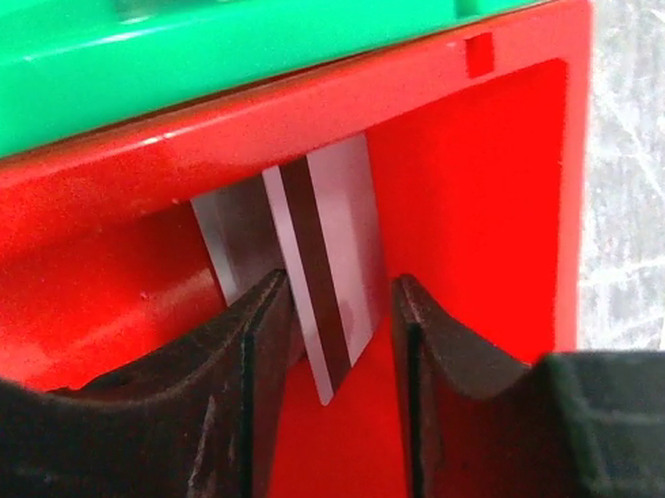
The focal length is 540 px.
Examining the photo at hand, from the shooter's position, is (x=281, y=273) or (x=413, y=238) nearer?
(x=281, y=273)

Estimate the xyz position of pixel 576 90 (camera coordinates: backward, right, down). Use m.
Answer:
(-0.108, 0.052, -0.034)

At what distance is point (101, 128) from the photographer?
6.3 cm

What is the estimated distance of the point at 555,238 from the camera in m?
0.125

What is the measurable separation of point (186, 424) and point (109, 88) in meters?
0.041

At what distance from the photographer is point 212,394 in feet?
0.262

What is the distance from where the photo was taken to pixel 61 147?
0.062 meters

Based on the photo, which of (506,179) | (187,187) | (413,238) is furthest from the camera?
(413,238)

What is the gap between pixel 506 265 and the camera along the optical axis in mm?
143

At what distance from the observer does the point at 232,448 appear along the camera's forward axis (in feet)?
0.304

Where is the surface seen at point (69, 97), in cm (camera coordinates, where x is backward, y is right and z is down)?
(-5.9, -2.9, -1.7)

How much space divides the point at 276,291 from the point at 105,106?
8.0 centimetres

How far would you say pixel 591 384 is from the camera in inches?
1.31

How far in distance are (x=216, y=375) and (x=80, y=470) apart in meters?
0.033

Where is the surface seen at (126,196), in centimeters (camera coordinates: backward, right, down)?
(-6.4, -2.4, -0.6)

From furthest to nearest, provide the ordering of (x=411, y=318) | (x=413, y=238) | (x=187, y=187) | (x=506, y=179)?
(x=413, y=238) → (x=506, y=179) → (x=411, y=318) → (x=187, y=187)

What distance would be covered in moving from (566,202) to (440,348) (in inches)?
2.20

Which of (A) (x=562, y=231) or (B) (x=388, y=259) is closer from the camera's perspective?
(A) (x=562, y=231)

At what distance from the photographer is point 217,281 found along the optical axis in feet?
0.533

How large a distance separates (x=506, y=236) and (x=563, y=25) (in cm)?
5.7

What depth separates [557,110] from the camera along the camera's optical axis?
0.361 ft

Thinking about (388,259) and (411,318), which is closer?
(411,318)

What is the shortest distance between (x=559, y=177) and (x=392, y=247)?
77mm
